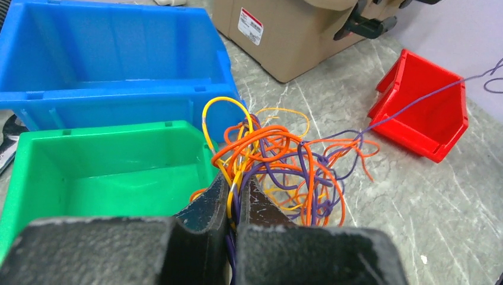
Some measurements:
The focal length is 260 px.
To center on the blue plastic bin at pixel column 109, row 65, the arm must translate left.
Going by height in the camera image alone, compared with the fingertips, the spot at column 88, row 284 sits lower.
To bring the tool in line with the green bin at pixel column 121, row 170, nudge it left.
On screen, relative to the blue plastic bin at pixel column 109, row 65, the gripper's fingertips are lower.
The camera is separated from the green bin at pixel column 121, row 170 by 29.3cm.
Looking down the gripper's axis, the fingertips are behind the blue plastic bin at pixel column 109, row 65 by 22.3cm.
